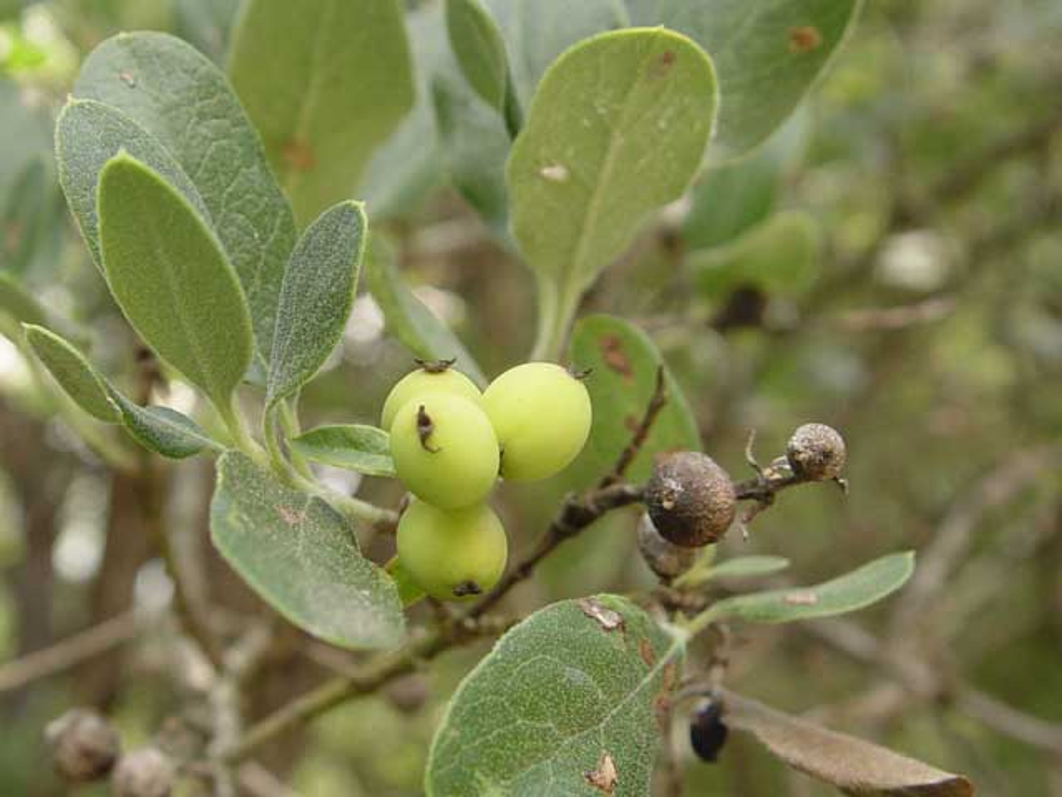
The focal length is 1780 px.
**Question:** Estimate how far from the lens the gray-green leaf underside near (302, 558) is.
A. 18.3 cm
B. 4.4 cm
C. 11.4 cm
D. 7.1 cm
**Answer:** C

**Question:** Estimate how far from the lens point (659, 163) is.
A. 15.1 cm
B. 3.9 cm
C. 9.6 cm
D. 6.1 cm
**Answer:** A

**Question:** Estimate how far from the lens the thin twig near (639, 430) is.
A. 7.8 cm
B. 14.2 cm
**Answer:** B

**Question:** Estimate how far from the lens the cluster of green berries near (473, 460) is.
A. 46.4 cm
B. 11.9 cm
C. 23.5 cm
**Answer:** B

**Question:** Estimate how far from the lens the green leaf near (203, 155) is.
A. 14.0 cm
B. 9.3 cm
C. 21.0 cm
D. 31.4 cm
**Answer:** A

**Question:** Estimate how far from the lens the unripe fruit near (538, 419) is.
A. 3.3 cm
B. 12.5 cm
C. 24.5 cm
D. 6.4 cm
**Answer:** B

